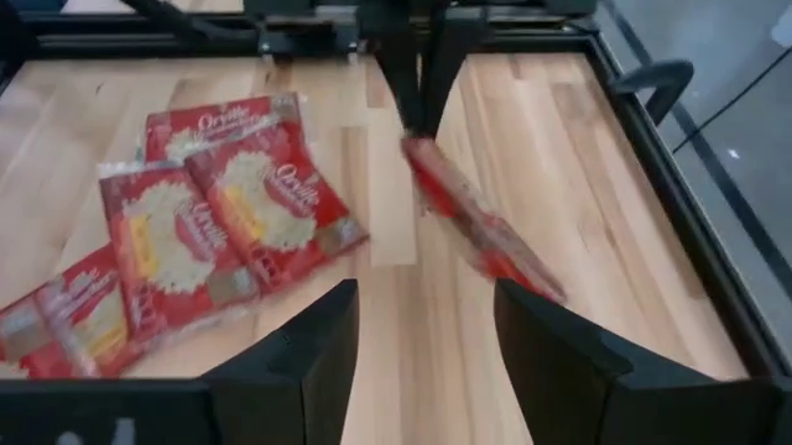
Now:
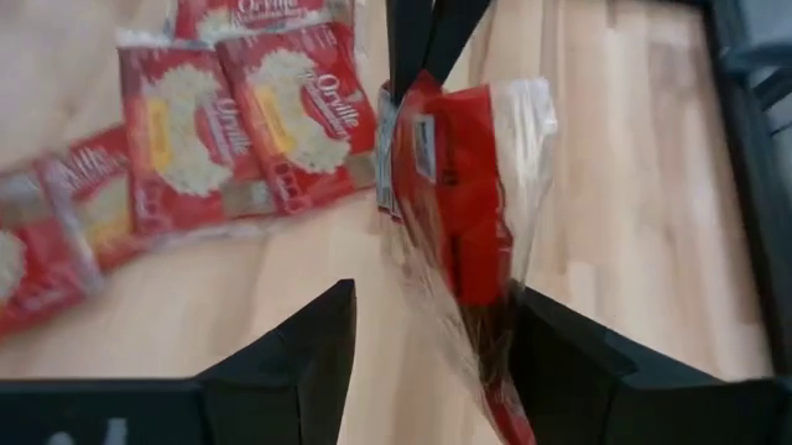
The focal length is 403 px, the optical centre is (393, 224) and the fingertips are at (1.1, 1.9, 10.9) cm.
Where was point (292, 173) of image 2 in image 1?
[269, 255]
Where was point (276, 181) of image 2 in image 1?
[255, 264]
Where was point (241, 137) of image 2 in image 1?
[218, 233]
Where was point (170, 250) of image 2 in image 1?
[168, 347]
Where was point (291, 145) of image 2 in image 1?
[263, 231]
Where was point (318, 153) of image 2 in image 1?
[289, 233]
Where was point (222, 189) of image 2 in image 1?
[207, 282]
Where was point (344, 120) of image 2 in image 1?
[306, 200]
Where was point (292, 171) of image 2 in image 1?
[268, 253]
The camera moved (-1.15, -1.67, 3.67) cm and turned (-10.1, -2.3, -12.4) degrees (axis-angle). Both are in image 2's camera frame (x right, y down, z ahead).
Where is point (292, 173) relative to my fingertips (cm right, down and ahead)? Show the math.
Same point in image 1: (269, 255)
Lens distortion: small
Corrected for the turn = (269, 255) rotated by (10.1, 2.3, 12.4) degrees = (289, 159)
Disparity in y = 159 - 173 = -14 px
Pixels from centre = 159 - 224 = -65 px
Depth = (focal length * move down - pixels from centre * move ahead) / disparity = (403 * (-1.67) - (-65) * 3.67) / (-14) = (-673.01 - (-238.55)) / (-14) = -434.46 / (-14) = 31.0 cm
Right of the camera = (x - centre x) * depth / focal length = (292 - 393) * 31.0 / 403 = -7.8 cm
Down from the camera = (y - centre y) * depth / focal length = (173 - 224) * 31.0 / 403 = -3.9 cm
From the fingertips = (right, down, depth) - fingertips = (-7.8, -3.9, 31.0) - (1.1, 1.9, 10.9) = (-8.9, -5.8, 20.1) cm
Would closing now pinch that exact spot? no
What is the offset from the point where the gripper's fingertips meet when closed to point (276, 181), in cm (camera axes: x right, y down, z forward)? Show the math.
Same point in image 1: (255, 264)
Lens distortion: small, but the parallax is too slight for a reliable depth
Depth: about 31.1 cm
Right of the camera = (x - centre x) * depth / focal length = (276 - 393) * 31.1 / 403 = -9.0 cm
Down from the camera = (y - centre y) * depth / focal length = (181 - 224) * 31.1 / 403 = -3.3 cm
From the fingertips = (right, down, depth) - fingertips = (-9.0, -3.3, 31.1) - (1.1, 1.9, 10.9) = (-10.1, -5.2, 20.2) cm
Would closing now pinch that exact spot? no
